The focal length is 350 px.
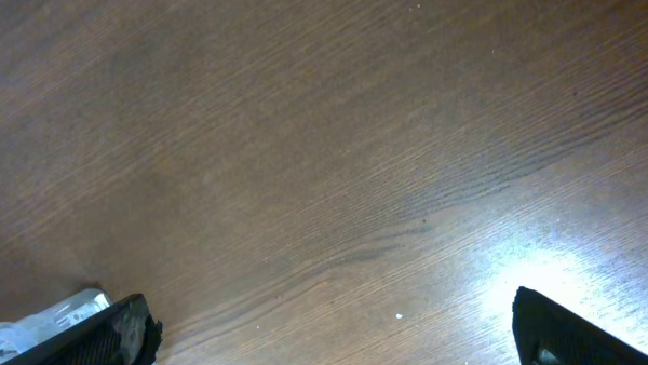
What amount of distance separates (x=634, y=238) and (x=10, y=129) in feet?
1.852

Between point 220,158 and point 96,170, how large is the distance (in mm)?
118

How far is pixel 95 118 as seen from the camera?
0.311m

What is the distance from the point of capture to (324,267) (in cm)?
31.7

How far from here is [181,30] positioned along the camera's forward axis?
0.299 meters

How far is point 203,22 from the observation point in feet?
0.978

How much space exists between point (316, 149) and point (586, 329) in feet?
0.819

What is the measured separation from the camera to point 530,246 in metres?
0.307

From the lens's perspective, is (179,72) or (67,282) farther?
(67,282)

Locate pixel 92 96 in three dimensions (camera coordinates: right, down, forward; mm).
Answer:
(-208, -77, 309)

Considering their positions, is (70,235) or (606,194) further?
(70,235)

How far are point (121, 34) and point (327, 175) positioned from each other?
0.719 feet

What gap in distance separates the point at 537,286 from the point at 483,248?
0.195 feet

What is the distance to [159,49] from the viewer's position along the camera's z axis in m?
0.302

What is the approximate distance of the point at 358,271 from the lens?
1.037 feet

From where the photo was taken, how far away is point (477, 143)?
29.9 cm

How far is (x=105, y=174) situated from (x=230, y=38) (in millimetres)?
169

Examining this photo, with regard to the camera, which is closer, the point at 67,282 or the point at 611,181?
the point at 611,181

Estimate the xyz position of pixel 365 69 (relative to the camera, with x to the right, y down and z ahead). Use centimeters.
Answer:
(3.5, -9.5, 29.7)

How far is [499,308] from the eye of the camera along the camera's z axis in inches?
12.36

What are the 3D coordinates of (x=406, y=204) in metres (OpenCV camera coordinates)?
(0.072, 0.019, 0.308)
